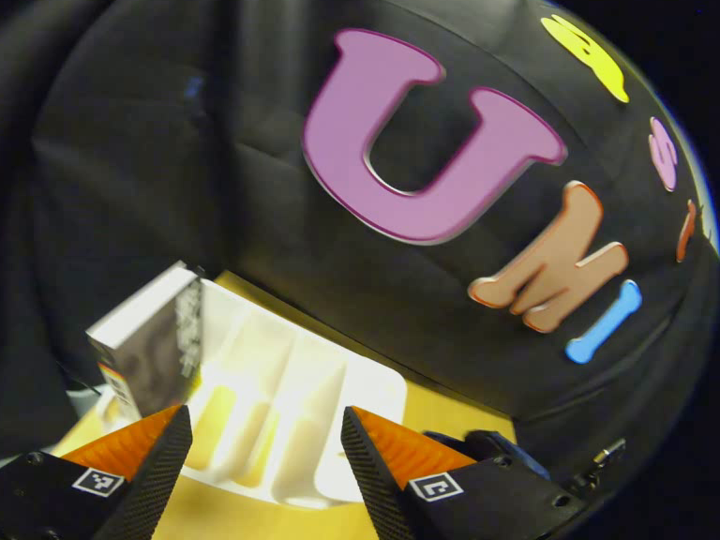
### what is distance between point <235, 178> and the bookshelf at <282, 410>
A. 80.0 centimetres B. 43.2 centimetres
B

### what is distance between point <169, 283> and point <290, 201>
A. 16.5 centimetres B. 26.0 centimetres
B

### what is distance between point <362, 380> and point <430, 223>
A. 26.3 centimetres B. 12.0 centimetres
A

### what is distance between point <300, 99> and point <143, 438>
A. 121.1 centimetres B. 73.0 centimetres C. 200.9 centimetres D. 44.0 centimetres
D

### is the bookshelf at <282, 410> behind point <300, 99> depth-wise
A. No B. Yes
B

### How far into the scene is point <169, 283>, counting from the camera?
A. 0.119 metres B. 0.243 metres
B

